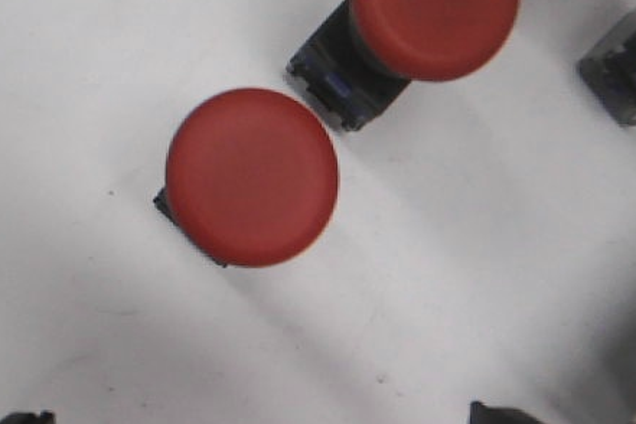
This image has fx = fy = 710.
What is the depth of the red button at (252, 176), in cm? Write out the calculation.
Real span ~ 3.8 cm
Edges: (252, 90), (252, 266)
Span in pixels = 266 - 90 = 176 px
Depth = focal length * real span / span in pixels = 710 * 3.8 / 176 = 15.3 cm
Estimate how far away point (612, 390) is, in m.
0.248
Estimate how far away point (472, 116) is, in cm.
23.4
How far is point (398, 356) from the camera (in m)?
0.238
